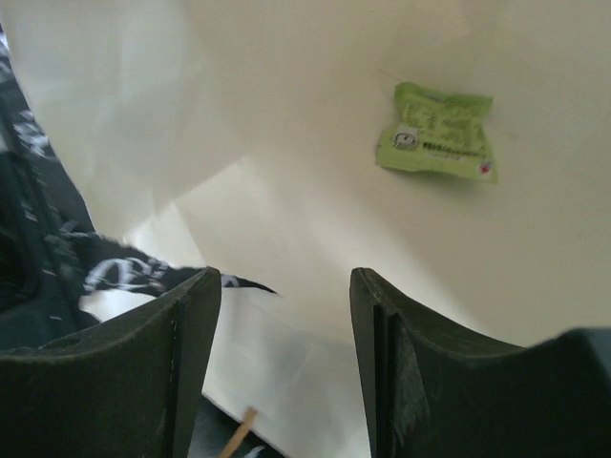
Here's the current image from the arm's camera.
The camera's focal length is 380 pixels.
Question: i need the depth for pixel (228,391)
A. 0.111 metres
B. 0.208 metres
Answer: B.

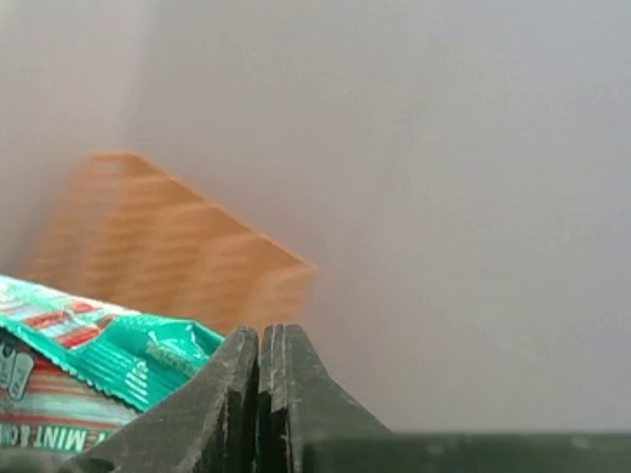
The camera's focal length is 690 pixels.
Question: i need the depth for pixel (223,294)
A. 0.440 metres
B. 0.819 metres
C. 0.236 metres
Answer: B.

